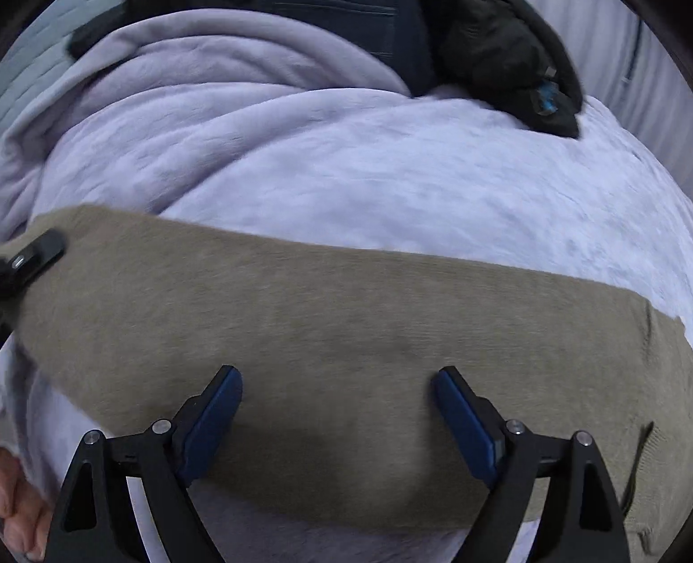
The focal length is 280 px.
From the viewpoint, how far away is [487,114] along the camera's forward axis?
301 millimetres

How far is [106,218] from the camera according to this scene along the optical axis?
140 millimetres

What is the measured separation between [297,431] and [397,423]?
0.041 meters

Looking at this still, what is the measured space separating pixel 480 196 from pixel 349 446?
0.189 meters

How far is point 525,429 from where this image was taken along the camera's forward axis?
65mm

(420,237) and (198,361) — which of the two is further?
(420,237)

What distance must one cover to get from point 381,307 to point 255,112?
8.36 inches

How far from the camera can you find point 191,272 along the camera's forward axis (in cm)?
13.2

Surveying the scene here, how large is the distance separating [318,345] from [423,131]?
0.237 metres

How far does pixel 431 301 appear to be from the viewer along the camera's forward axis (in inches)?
5.09

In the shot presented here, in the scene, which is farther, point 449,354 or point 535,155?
point 535,155

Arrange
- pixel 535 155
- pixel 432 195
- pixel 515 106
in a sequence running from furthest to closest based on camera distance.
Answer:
pixel 515 106, pixel 535 155, pixel 432 195

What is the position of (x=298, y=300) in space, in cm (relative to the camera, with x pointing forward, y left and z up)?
(12.8, 2.2, -0.9)

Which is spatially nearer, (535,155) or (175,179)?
(175,179)

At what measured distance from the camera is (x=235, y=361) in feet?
0.369

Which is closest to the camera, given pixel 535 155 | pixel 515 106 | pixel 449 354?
pixel 449 354

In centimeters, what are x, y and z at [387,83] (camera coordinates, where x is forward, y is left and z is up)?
(29.0, -5.5, 26.1)

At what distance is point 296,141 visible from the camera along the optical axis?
21.1 centimetres

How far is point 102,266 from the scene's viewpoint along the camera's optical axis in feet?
0.412

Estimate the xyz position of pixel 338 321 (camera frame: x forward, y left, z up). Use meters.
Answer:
(0.123, 0.003, -0.018)

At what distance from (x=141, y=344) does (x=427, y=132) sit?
0.293 meters

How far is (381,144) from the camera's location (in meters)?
0.214

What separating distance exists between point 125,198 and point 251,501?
0.211 metres
